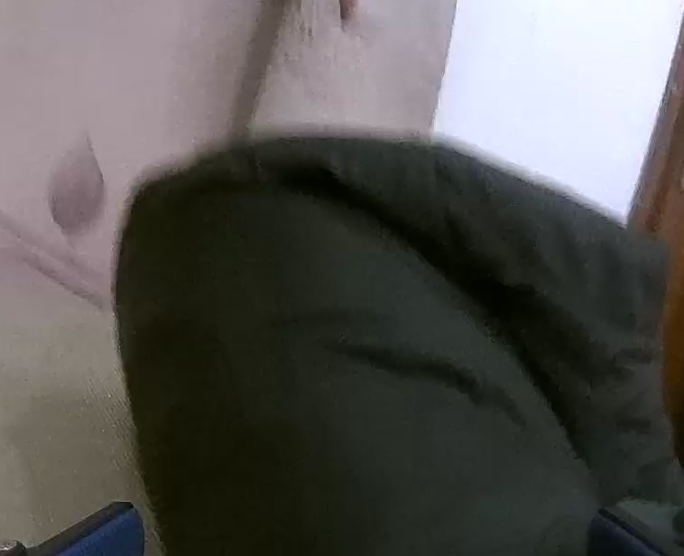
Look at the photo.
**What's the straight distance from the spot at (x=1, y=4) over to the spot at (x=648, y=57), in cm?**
That's roughly 87.7 cm.

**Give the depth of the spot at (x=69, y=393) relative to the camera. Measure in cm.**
Roughly 41.9 cm from the viewpoint.

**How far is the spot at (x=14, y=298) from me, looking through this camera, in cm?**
The camera is 55.9 cm from the spot at (x=14, y=298).

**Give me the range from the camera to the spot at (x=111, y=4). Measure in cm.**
53.7 cm, roughly.

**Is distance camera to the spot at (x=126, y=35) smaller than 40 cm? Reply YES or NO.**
NO

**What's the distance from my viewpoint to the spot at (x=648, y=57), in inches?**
Approximately 36.4 in.

